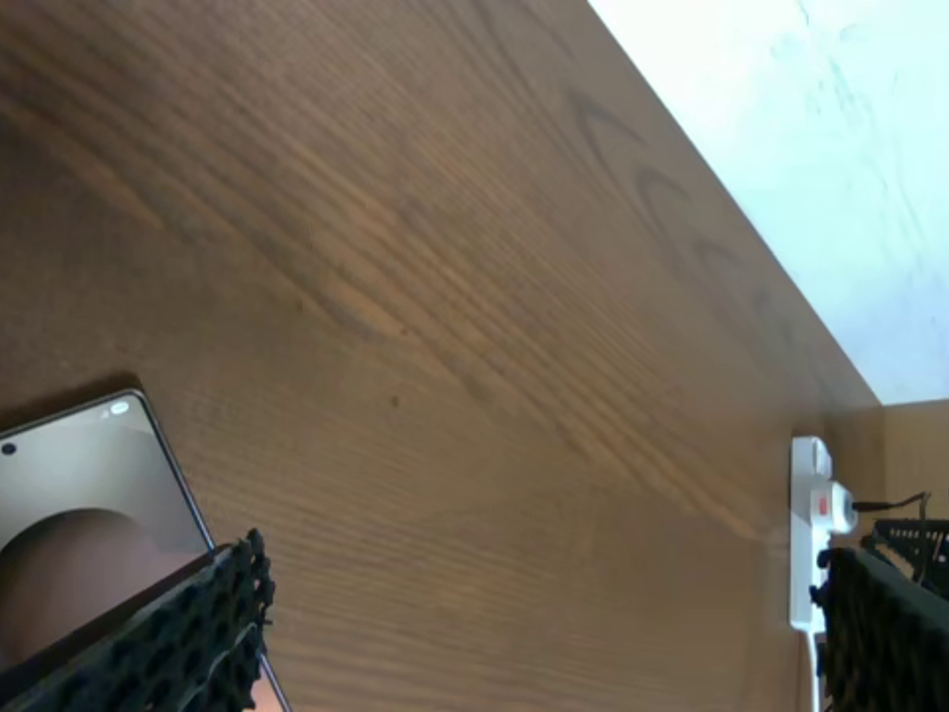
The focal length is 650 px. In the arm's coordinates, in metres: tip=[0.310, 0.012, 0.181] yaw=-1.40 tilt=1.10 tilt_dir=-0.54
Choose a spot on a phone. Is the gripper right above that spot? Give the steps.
Phone: at (62, 513)
Going straight down, the gripper lands at: (101, 558)
Gap right in the picture ~ -0.014 m
Gap up in the picture ~ 0.014 m
Picture right, in the arm's axes = (cos(yaw), sin(yaw)) = (cos(-1.40), sin(-1.40)) = (0.170, -0.985)
Picture up, in the arm's axes = (-sin(yaw), cos(yaw)) = (0.985, 0.170)
Move = gap right * picture right + gap up * picture up = -0.014 * (0.170, -0.985) + 0.014 * (0.985, 0.170) = (0.011, 0.016) m
Target = tip + move = (0.310, 0.012) + (0.011, 0.016) = (0.321, 0.028) m
Length of the move = sqrt(0.011**2 + 0.016**2) = 0.019 m
Lined up (within 0.02 m)? 0.019 < 0.02, so yes
